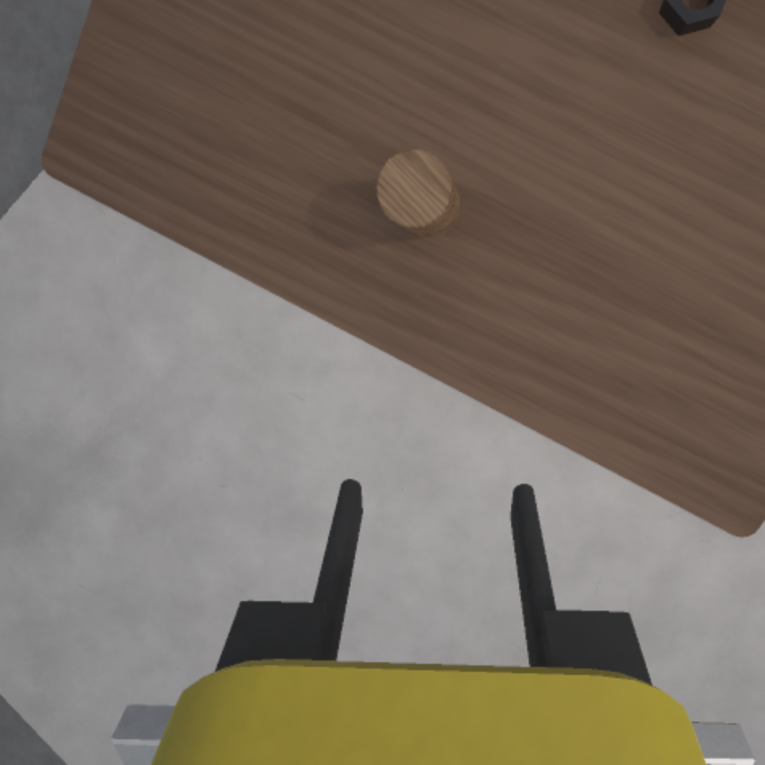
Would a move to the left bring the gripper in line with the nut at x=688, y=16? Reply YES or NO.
NO

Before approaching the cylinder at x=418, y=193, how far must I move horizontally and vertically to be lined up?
Left 17 mm; up 8 mm

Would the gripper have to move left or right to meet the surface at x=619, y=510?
Right

